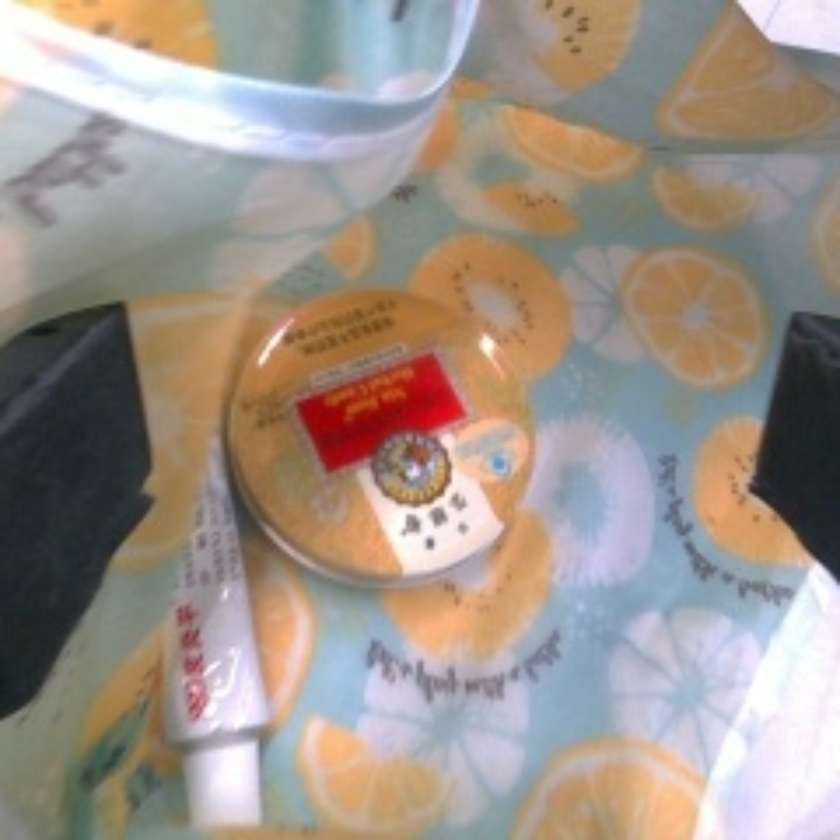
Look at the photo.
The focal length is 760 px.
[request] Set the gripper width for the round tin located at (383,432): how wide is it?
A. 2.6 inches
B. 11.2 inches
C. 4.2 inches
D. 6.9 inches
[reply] A.
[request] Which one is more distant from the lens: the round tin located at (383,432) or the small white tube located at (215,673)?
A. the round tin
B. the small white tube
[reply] A.
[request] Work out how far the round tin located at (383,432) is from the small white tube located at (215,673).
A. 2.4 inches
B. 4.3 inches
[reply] A.
